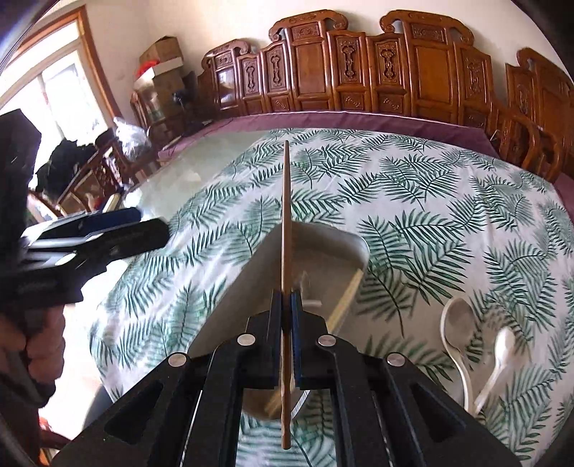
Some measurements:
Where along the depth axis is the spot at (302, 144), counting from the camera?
549 millimetres
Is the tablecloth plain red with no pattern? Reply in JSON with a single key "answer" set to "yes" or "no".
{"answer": "no"}
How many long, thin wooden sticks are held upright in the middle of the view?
One stick
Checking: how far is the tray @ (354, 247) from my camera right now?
245 millimetres
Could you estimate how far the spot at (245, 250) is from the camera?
332 millimetres
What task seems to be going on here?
Moving utensils with a gripper
